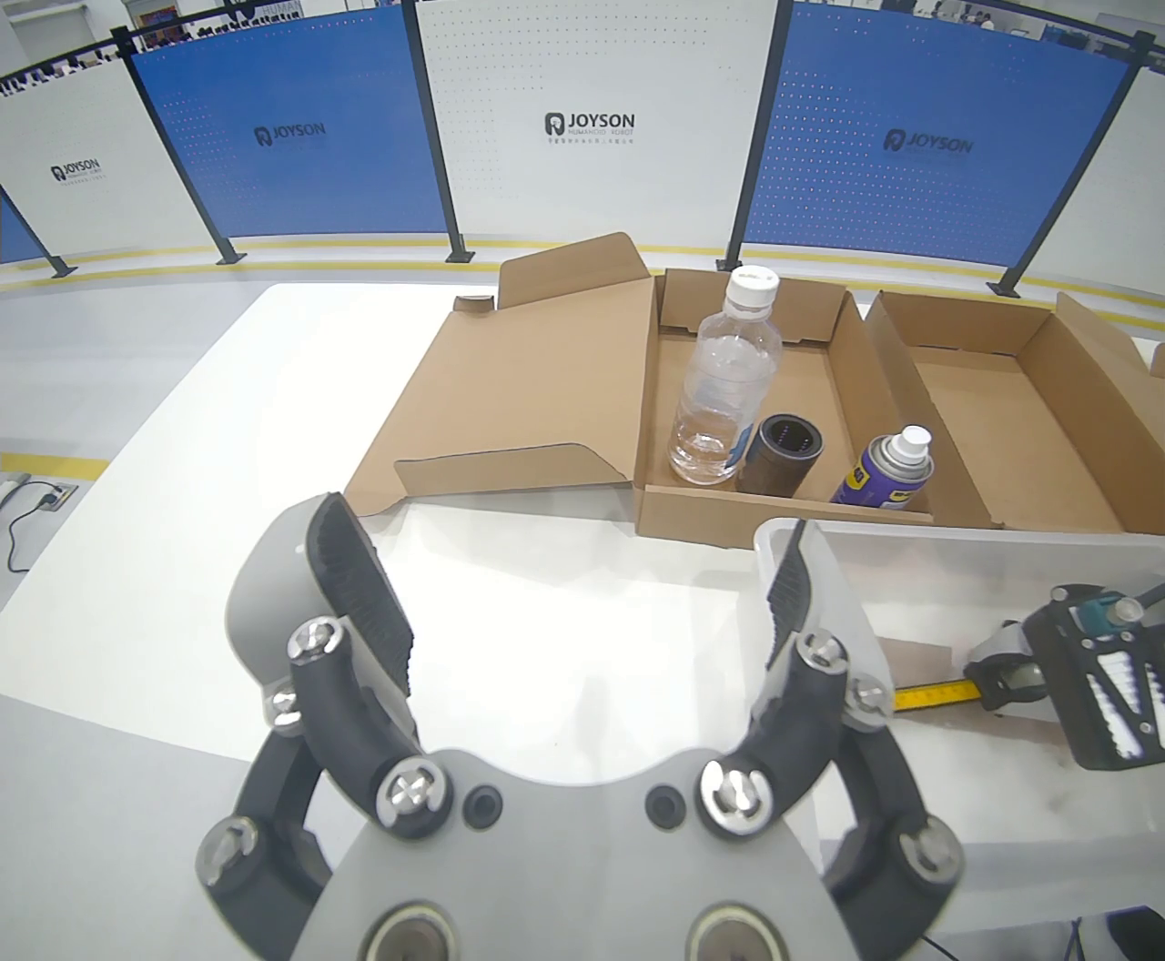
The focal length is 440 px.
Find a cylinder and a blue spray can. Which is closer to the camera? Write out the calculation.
Cylinder: pixel (786, 445), depth ≈ 35.7 cm
Blue spray can: pixel (896, 465), depth ≈ 28.6 cm
Comparison: 28.6 < 35.7
Closer: blue spray can
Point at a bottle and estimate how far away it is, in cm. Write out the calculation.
Pixel: (738, 345)
Edge pixels: (689, 364), (768, 387)
Span in pixels = √((768 − 689)² + (387 − 364)²) = 82 px
Physical span ≈ 5.8 cm
Depth = focal length × physical span ÷ span in pixels = 440 × 5.8 ÷ 82 = 31.1 cm
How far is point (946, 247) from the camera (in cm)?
204.9
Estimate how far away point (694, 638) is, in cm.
32.0
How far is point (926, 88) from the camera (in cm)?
157.9
